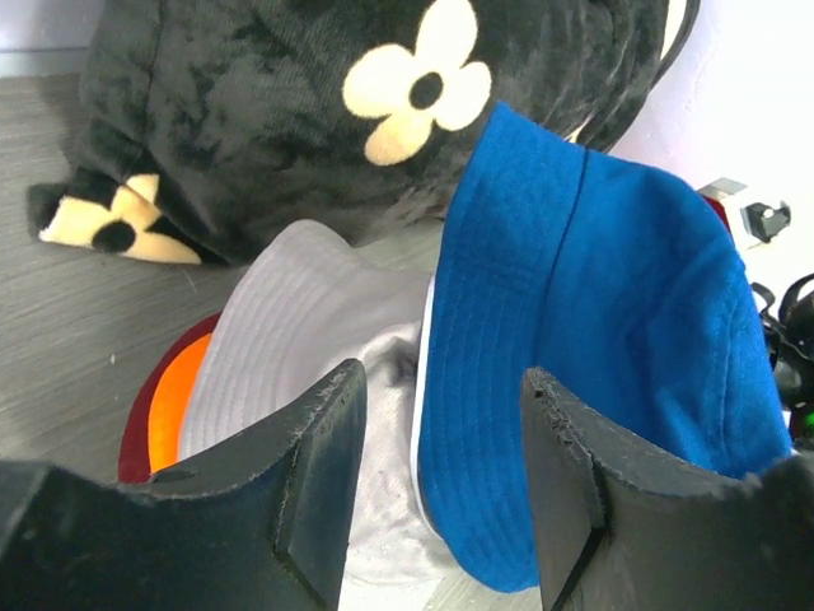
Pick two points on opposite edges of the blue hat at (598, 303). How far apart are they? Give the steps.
True size ≈ 14.0 cm
Edges: (425, 391), (729, 237)
Size in the image = √((729 - 425)² + (391 - 237)²) = 341 px
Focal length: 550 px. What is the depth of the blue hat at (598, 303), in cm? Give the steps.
Depth = focal length · true size / size in the image = 550 · 14.0 / 341 = 22.6 cm
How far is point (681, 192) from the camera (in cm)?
22.7
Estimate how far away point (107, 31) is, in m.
0.338
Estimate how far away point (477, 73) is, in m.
0.364
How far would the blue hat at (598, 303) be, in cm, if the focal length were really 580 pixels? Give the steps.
Depth = focal length · true size / size in the image = 580 · 14.0 / 341 = 23.8 cm
